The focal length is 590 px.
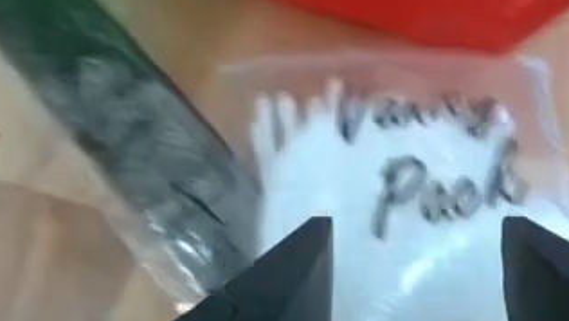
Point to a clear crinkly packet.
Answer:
(406, 202)

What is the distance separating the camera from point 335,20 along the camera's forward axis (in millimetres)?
188

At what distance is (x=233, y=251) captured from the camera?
0.151m

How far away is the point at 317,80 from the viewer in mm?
176

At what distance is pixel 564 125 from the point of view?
0.600 ft

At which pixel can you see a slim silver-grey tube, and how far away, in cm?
(101, 101), 16.6 cm

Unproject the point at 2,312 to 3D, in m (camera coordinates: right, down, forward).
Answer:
(-0.062, 0.034, 0.142)

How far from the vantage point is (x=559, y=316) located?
0.076 m

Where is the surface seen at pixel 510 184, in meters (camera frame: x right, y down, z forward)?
(0.053, 0.006, 0.131)

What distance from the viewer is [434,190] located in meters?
0.131

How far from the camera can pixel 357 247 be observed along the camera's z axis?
0.128 m

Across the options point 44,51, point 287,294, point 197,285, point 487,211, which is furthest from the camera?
point 44,51

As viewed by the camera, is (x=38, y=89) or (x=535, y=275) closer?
(x=535, y=275)

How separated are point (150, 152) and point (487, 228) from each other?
0.089 metres

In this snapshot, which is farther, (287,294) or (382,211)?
(382,211)

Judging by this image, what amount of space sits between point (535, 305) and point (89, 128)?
0.122 meters

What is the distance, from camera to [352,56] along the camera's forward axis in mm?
175

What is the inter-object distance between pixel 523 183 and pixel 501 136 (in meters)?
0.013
